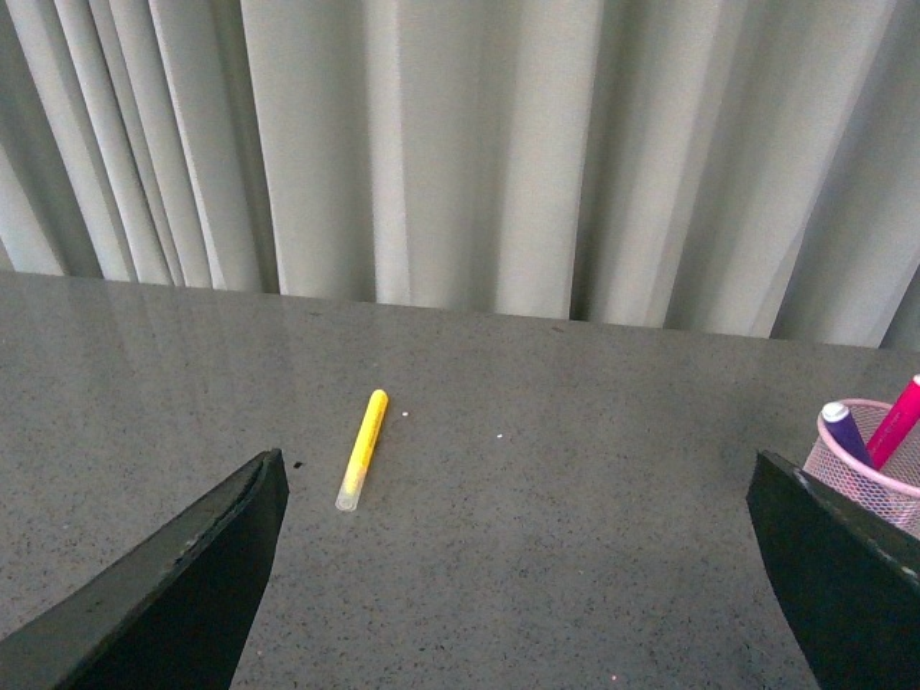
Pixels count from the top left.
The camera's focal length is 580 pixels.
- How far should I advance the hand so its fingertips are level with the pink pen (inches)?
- 8.1 in
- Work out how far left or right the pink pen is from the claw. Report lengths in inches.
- 10.4 in right
